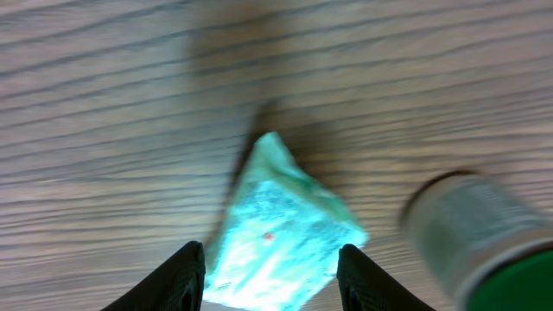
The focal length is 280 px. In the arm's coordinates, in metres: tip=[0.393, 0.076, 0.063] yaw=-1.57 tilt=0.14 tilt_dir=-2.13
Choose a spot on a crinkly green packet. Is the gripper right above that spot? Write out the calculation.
Crinkly green packet: at (290, 224)
Going straight down, the gripper lands at: (264, 197)
Gap right in the image ≈ 0.012 m
Gap up in the image ≈ -0.014 m
Image right, in the arm's axes = (cos(yaw), sin(yaw)) = (cos(-1.57), sin(-1.57)) = (0.001, -1.000)
Image up, in the arm's axes = (-sin(yaw), cos(yaw)) = (1.000, 0.001)
Move = gap right · image right + gap up · image up = 0.012 · (0.001, -1.000) + (-0.014) · (1.000, 0.001) = (-0.014, -0.012) m
Target = tip + move = (0.393, 0.076) + (-0.014, -0.012) = (0.379, 0.064) m
Length of the move = √((-0.014)² + (-0.012)²) = 0.018 m
Lined up (within 0.02 m)? 0.018 < 0.02, so yes
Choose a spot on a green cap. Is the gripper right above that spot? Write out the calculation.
Green cap: at (517, 289)
Going straight down, the gripper lands at: (264, 197)
Gap right in the image ≈ 0.103 m
Gap up in the image ≈ -0.029 m
Image right, in the arm's axes = (cos(yaw), sin(yaw)) = (cos(-1.57), sin(-1.57)) = (0.001, -1.000)
Image up, in the arm's axes = (-sin(yaw), cos(yaw)) = (1.000, 0.001)
Move = gap right · image right + gap up · image up = 0.103 · (0.001, -1.000) + (-0.029) · (1.000, 0.001) = (-0.029, -0.103) m
Target = tip + move = (0.393, 0.076) + (-0.029, -0.103) = (0.364, -0.027) m
Length of the move = √((-0.029)² + (-0.103)²) = 0.107 m
Lined up (within 0.02 m)? 0.107 ≥ 0.02, so no
